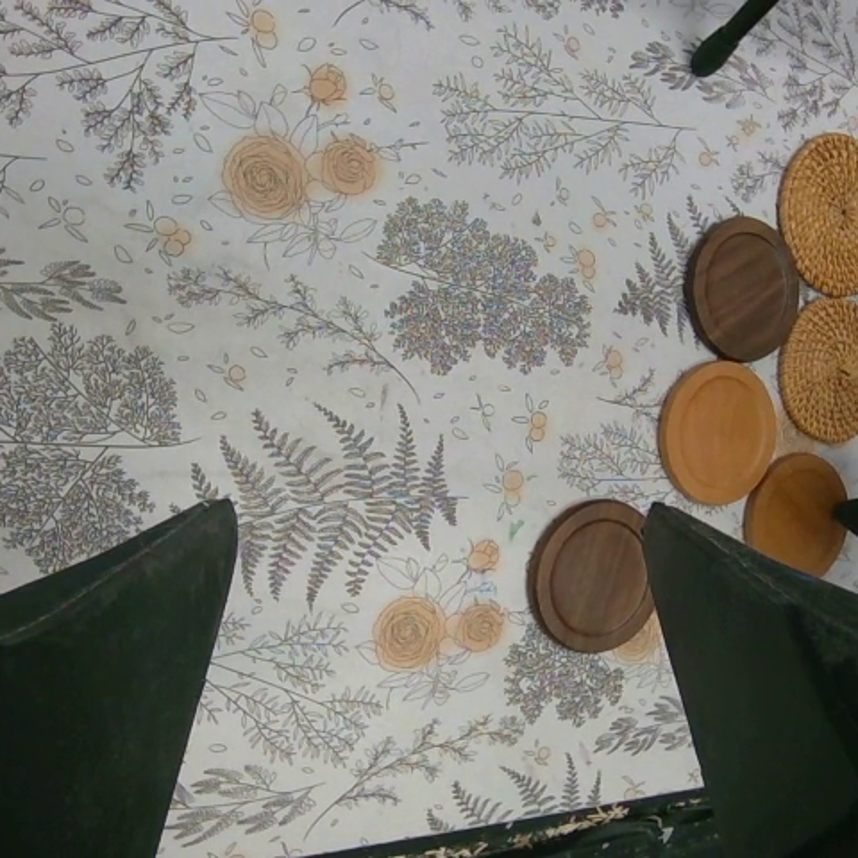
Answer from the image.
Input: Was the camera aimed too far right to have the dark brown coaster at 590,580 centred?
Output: no
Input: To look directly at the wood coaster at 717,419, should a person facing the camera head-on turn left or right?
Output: left
